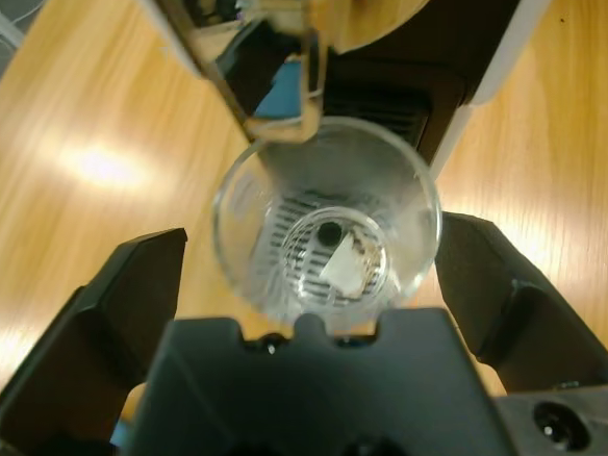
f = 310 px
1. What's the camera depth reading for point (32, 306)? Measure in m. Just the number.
0.227
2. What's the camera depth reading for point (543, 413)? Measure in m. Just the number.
0.045
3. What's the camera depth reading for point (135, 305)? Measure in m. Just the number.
0.082
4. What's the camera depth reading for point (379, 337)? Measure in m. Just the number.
0.051
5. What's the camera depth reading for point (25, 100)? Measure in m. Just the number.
0.298
